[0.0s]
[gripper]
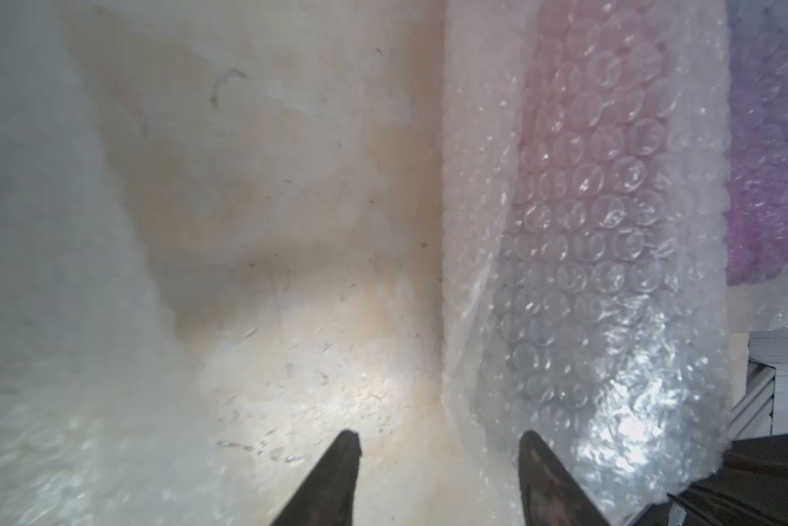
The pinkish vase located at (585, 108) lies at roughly 3.7 inches from the camera.
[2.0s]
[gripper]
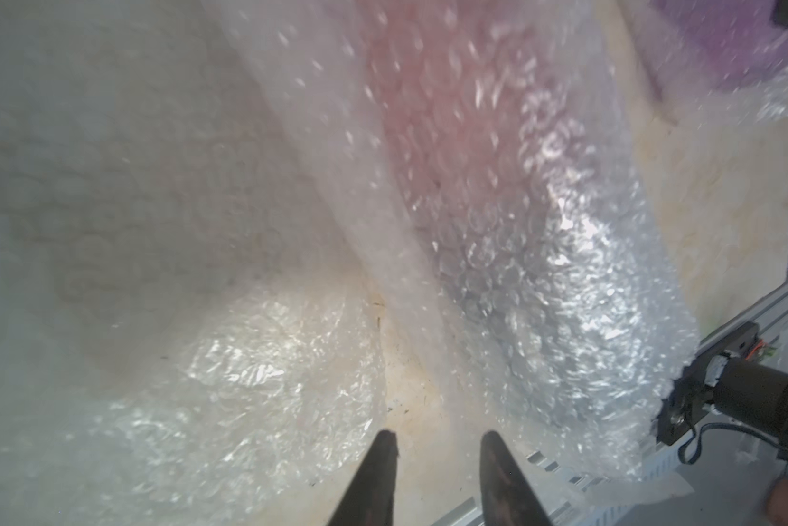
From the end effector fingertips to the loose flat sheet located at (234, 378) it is 4.1 inches.
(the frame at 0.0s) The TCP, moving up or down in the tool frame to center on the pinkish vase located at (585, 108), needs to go 3.2 inches up.
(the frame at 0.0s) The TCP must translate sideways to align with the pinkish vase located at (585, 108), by 1.9 inches to the right.
